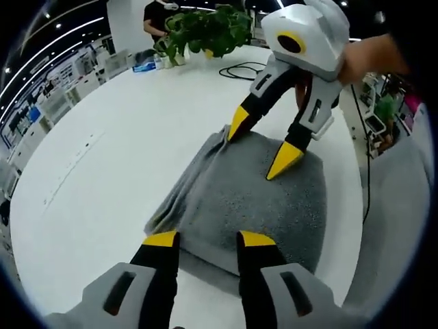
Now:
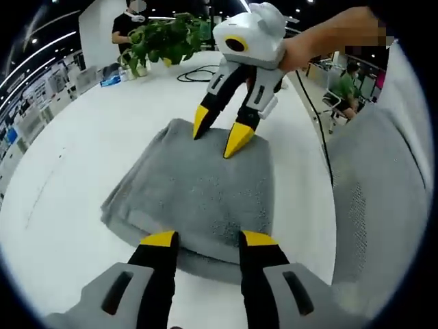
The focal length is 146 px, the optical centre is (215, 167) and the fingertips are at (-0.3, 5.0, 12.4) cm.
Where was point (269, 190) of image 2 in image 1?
[322, 219]
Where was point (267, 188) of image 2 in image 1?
[321, 217]
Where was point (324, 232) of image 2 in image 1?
[350, 261]
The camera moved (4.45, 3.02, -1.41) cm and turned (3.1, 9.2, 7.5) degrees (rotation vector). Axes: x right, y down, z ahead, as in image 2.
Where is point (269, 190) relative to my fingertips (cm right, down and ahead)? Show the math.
Same point in image 1: (322, 219)
Lens distortion: too large to triangulate
Depth by eye ≈ 15.6 cm
Right of the camera ≈ 6.2 cm
Down from the camera ≈ 2.6 cm
From the fingertips = (right, down, depth) - fingertips = (6.2, 2.6, 15.6) - (-0.3, 5.0, 12.4) = (6.5, -2.4, 3.2) cm
If I closed now, would that point be between the fingertips? no
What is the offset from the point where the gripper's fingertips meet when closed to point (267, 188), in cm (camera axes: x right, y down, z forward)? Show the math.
Same point in image 1: (321, 217)
Lens distortion: too large to triangulate
Depth by eye ≈ 15.7 cm
Right of the camera ≈ 6.0 cm
Down from the camera ≈ 2.4 cm
From the fingertips = (right, down, depth) - fingertips = (6.0, 2.4, 15.7) - (-0.3, 5.0, 12.4) = (6.3, -2.6, 3.3) cm
If I closed now, would that point be between the fingertips? no
